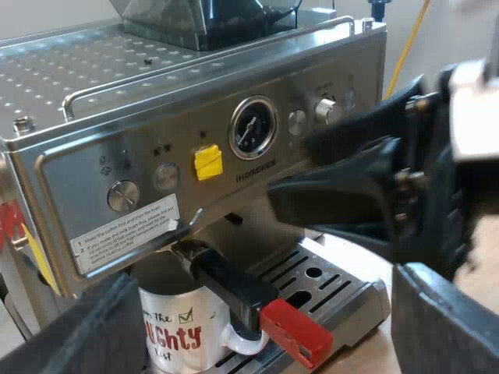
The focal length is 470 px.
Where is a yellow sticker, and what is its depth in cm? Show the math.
Location: (208, 162)
Edge pixels: (205, 146), (211, 178)
Size in the image = √((211 − 205)² + (178 − 146)²) = 33 px
Real size ≈ 2.2 cm
Distance from the camera = focal length × real size / size in the image = 470 × 2.2 / 33 = 31.3 cm
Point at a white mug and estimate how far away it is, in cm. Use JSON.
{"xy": [175, 331], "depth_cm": 39.8}
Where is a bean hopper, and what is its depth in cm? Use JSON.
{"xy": [203, 19], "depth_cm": 34.6}
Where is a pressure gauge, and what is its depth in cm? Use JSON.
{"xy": [252, 127], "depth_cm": 33.2}
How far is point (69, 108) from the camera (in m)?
0.248
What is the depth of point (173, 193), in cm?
30.3
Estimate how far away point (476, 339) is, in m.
0.079
